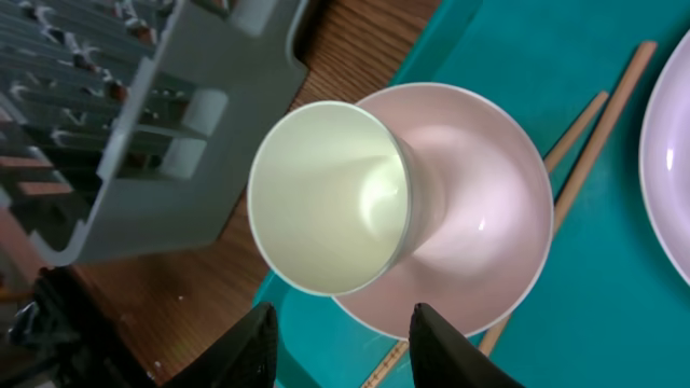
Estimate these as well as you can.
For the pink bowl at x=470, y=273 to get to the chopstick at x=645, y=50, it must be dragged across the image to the right.
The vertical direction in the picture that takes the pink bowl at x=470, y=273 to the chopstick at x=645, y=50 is up.
